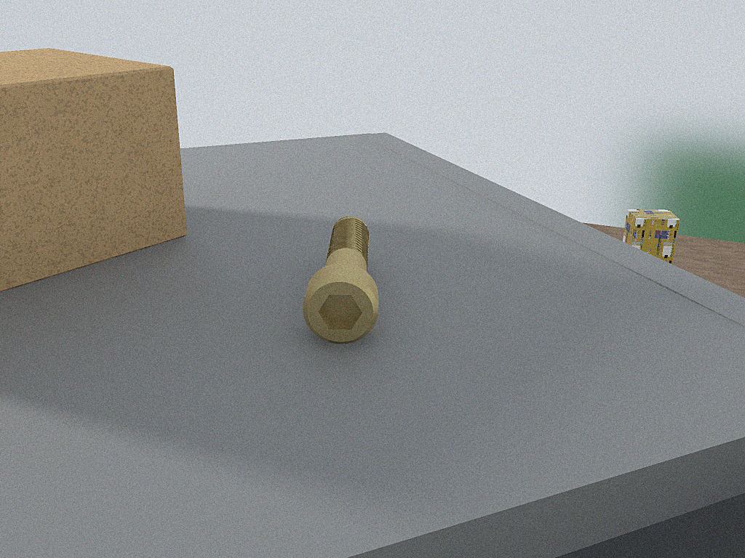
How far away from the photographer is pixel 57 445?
0.154 m

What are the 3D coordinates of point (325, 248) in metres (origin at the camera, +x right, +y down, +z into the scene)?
(-0.016, -0.010, 0.260)

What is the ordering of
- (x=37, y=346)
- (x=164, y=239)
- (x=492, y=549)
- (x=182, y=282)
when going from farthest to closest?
(x=164, y=239) > (x=182, y=282) > (x=37, y=346) > (x=492, y=549)

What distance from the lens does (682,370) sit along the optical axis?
0.608ft

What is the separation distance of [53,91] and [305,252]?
0.089 meters

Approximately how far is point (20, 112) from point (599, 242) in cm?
18.5

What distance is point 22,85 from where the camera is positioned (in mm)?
212

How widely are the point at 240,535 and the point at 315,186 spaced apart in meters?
0.215

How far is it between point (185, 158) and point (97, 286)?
0.157 meters

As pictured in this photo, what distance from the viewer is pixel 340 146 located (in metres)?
0.400

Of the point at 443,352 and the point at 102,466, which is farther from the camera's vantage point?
the point at 443,352

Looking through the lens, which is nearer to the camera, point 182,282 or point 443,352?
point 443,352

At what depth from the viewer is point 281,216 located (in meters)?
0.291

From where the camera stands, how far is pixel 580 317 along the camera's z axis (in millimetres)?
212

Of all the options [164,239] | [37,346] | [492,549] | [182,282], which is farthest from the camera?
[164,239]

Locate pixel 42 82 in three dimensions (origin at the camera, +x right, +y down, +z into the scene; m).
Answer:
(-0.091, -0.054, 0.216)

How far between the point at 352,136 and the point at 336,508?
0.307m

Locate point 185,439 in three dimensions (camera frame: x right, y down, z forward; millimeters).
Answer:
(-37, 32, 156)

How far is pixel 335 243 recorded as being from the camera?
224mm

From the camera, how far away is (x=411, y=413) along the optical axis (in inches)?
6.55

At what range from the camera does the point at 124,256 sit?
0.250 metres

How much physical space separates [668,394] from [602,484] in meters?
0.039
